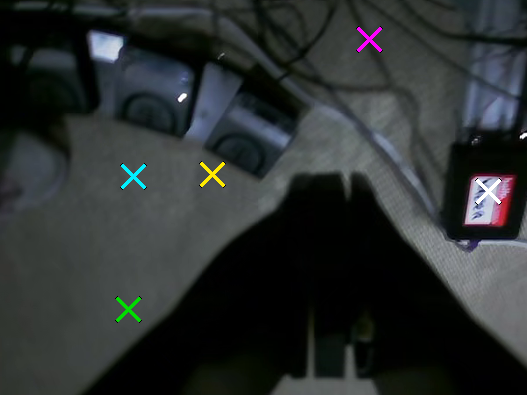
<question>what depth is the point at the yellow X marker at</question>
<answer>0.721 metres.</answer>
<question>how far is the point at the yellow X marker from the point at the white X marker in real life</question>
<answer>0.390 metres.</answer>
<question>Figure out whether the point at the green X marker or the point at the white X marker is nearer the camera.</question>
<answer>The point at the white X marker.</answer>
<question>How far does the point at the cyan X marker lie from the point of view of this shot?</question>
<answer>0.746 metres.</answer>
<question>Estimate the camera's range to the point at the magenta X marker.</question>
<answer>0.595 metres.</answer>
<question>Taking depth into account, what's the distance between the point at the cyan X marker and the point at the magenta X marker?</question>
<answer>0.397 metres.</answer>
